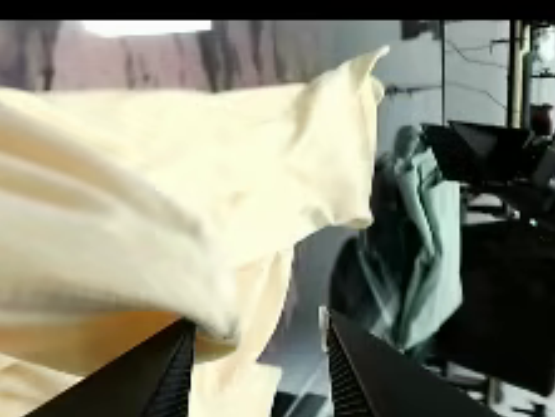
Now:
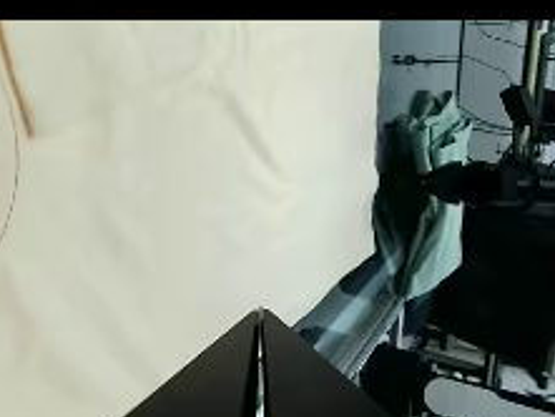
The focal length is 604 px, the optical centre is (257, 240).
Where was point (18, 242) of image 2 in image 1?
out of view
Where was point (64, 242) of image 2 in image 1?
out of view
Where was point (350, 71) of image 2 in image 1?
[323, 117]
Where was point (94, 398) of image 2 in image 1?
out of view
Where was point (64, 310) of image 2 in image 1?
out of view
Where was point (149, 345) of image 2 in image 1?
out of view
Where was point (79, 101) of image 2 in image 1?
out of view
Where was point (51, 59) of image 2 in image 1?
out of view
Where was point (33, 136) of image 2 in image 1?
out of view
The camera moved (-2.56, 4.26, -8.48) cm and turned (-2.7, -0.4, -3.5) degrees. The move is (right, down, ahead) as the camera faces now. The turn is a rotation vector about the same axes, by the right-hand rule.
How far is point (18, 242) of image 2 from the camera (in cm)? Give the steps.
Same point in image 1: out of view, so can't triangulate
Depth by eye: about 30.2 cm
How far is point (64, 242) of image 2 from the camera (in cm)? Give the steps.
Same point in image 1: out of view, so can't triangulate
Depth by eye: about 32.9 cm
